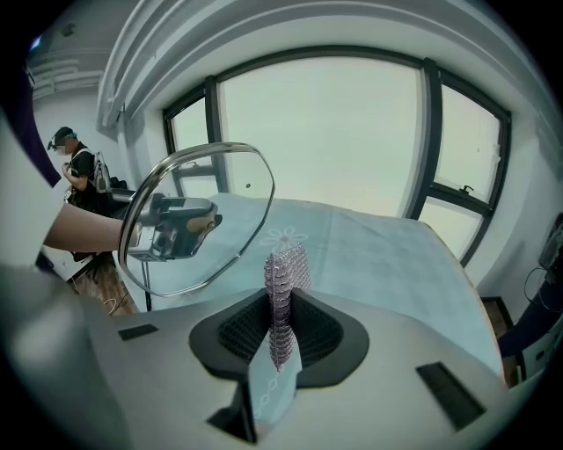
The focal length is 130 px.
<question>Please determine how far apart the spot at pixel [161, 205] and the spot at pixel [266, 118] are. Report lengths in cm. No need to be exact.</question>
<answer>108 centimeters</answer>
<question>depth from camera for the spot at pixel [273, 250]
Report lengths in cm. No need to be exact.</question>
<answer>39 centimeters</answer>
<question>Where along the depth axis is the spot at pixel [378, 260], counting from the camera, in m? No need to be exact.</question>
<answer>0.33 meters</answer>
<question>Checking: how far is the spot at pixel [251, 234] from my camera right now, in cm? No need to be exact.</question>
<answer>47 centimeters</answer>
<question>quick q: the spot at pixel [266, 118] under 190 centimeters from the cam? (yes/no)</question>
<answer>yes</answer>
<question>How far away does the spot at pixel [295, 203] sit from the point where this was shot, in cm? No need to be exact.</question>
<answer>72 centimeters</answer>
